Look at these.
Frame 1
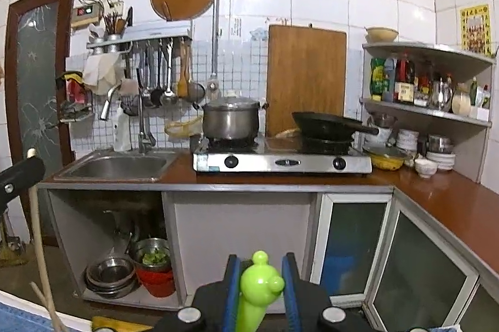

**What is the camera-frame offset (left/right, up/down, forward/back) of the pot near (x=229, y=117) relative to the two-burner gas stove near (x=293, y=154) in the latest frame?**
25.1cm to the left / 15.5cm up / 3.0cm forward

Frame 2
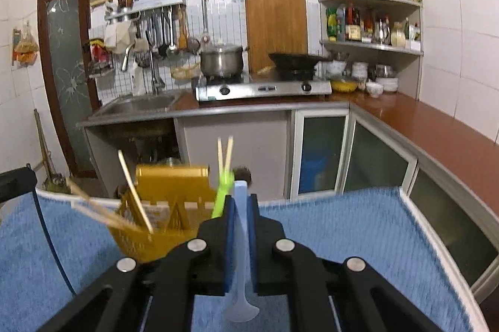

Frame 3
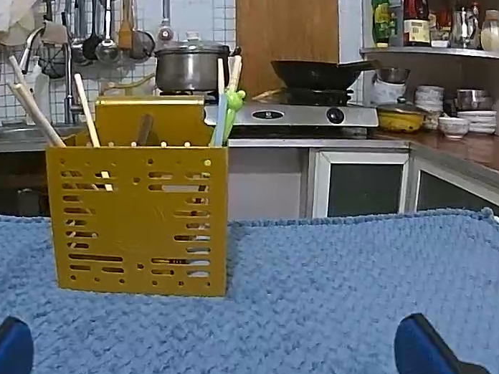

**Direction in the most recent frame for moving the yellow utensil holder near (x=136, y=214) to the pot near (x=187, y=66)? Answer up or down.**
up

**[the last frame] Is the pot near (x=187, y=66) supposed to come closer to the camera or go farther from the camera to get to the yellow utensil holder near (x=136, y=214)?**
closer

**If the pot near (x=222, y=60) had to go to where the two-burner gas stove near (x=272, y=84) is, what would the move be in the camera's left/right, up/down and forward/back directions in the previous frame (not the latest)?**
25.5cm to the right / 14.2cm down / 4.8cm back

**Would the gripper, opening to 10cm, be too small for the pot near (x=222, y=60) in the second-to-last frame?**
yes

